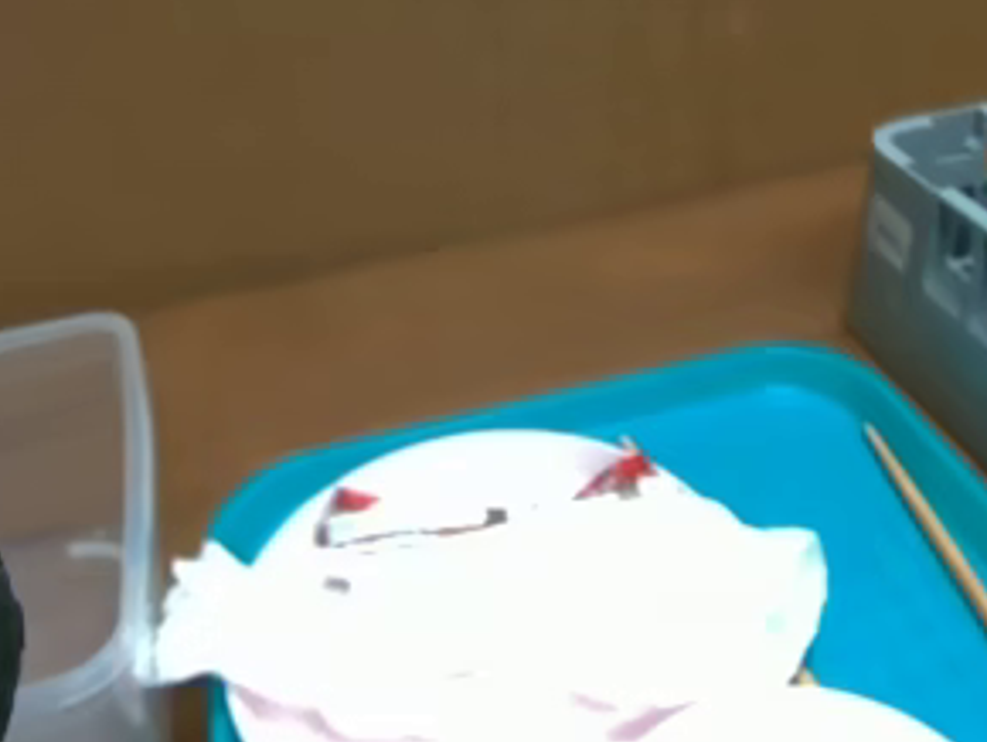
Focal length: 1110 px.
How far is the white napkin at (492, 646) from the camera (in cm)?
36.4
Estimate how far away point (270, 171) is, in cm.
61.6
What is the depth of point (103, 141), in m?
0.583
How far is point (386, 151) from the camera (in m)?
0.628
